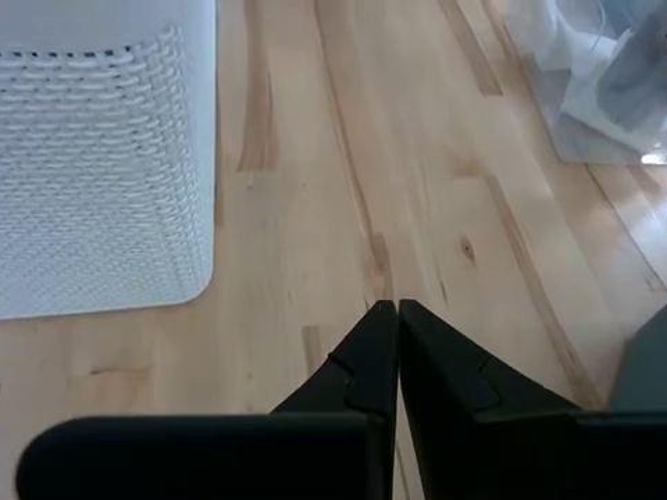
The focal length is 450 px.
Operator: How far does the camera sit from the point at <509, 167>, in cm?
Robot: 37.6 cm.
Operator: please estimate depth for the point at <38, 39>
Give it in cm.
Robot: 11.3 cm.
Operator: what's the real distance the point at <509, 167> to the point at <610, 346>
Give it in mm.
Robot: 163 mm.
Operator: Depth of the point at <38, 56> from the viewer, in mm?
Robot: 117 mm.
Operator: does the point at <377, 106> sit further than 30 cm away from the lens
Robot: Yep.
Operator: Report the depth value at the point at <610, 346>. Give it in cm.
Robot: 29.7 cm.
